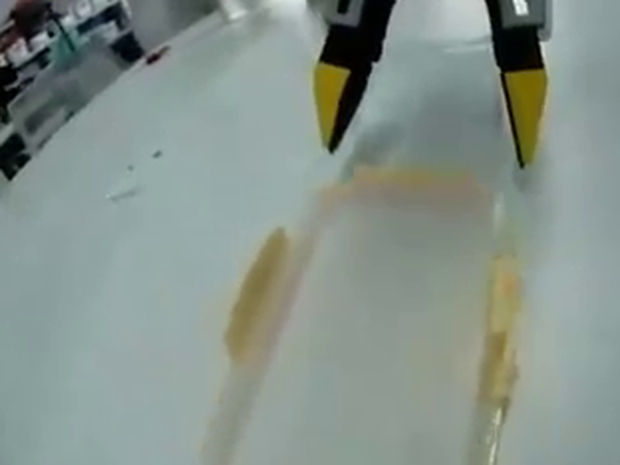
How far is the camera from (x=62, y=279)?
0.305 metres

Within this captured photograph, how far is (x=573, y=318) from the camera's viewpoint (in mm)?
138

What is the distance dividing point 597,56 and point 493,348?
31.9 cm

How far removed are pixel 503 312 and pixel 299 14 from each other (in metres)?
0.685

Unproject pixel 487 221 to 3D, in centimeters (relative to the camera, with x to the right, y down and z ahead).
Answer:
(8.3, -0.8, 18.8)

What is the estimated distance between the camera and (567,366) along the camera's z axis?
4.96 inches

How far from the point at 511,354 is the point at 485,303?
26 mm

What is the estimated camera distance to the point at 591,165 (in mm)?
196

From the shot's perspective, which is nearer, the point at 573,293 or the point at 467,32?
the point at 573,293

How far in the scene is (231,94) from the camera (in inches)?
17.56

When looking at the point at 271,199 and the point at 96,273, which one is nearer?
the point at 271,199

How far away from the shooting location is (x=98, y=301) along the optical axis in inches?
10.19

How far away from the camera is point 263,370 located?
0.558ft

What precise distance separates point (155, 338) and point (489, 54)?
346 mm

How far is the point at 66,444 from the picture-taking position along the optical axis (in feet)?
0.599

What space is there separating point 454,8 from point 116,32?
5.297 metres

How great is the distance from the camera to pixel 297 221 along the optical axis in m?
0.234

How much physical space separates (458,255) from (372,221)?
0.164ft

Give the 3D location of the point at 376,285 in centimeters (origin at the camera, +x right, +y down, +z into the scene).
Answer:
(2.9, 2.3, 18.2)

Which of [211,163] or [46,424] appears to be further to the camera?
[211,163]

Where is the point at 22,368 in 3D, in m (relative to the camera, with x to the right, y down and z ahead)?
(-0.217, 0.082, 0.248)

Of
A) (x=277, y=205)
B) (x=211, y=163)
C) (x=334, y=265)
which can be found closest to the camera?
(x=334, y=265)

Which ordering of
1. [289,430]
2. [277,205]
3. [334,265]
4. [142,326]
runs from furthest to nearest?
[277,205] → [142,326] → [334,265] → [289,430]
